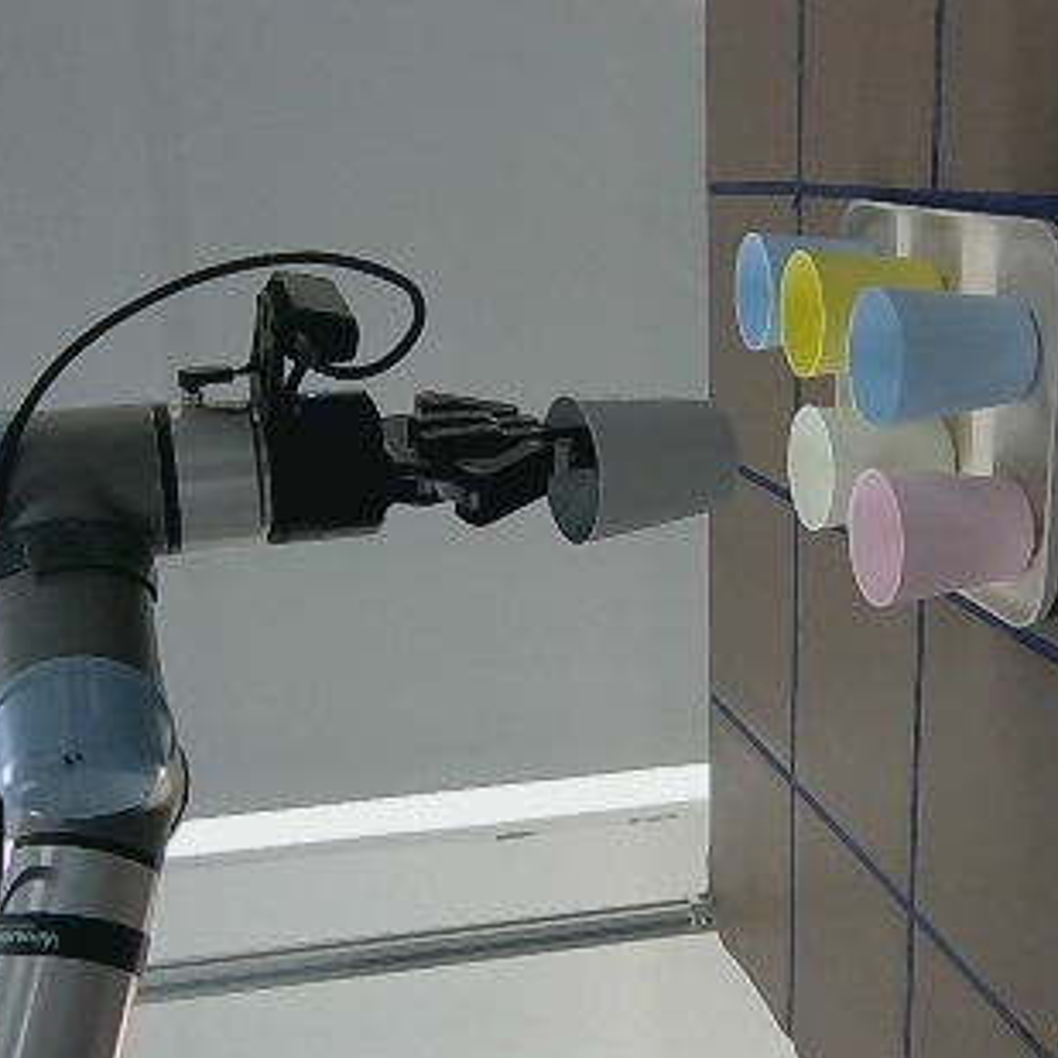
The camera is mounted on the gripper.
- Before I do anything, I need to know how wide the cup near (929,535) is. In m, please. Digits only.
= 0.063
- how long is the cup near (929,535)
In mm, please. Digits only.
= 99
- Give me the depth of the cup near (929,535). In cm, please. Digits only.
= 84.1
